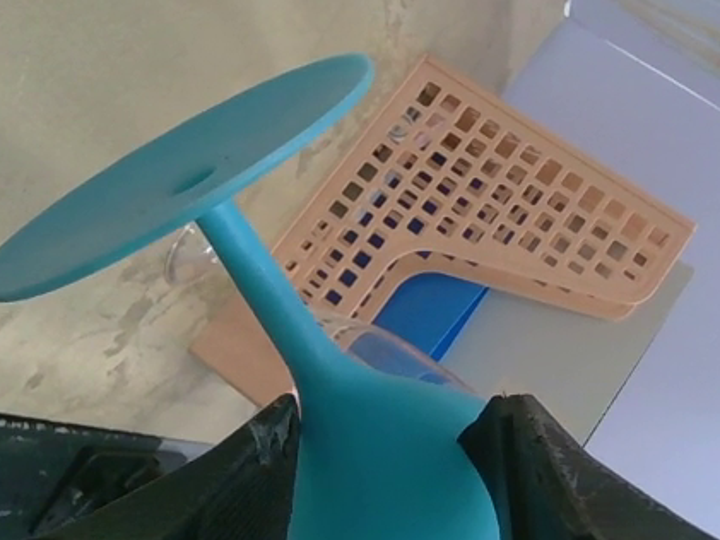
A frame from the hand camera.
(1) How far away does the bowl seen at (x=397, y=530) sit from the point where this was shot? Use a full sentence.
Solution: From the lens, the bowl seen at (x=397, y=530) is about 13.4 cm away.
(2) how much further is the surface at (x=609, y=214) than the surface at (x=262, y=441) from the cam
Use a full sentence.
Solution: The depth of the surface at (x=609, y=214) minus the depth of the surface at (x=262, y=441) comes out to 46.7 cm.
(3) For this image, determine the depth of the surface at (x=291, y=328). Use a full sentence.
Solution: Relative to the camera, the surface at (x=291, y=328) sits at a depth of 13.8 cm.
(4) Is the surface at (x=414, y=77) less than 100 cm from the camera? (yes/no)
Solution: yes
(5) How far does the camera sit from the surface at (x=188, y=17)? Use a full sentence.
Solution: The image puts the surface at (x=188, y=17) at a depth of 36.1 cm.
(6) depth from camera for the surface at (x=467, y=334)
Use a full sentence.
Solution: The surface at (x=467, y=334) is at a depth of 66.2 cm.
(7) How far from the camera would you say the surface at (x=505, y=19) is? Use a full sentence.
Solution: Judging by eye, the surface at (x=505, y=19) is 76.7 cm from the camera.
